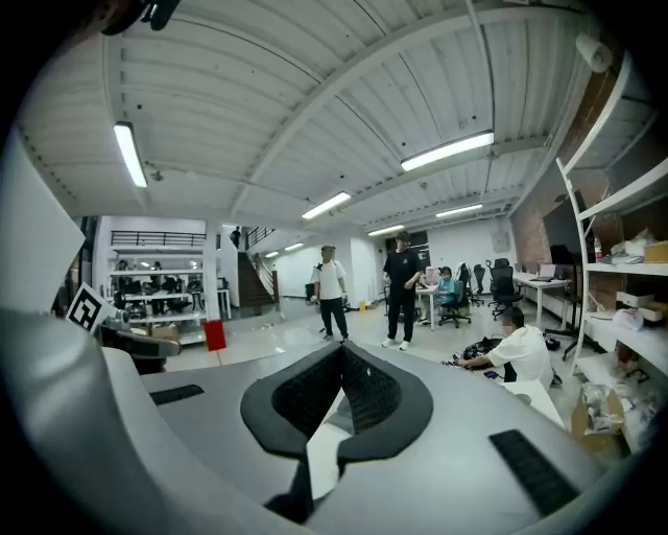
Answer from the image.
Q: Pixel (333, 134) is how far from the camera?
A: ~1.668 m
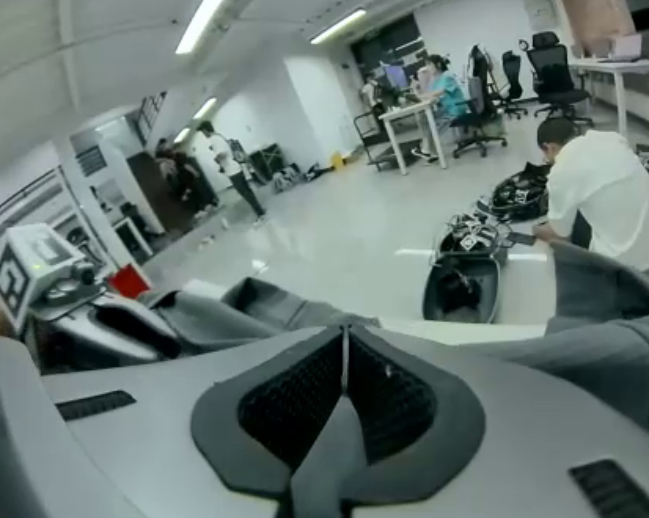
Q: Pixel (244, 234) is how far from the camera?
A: ~3.374 m
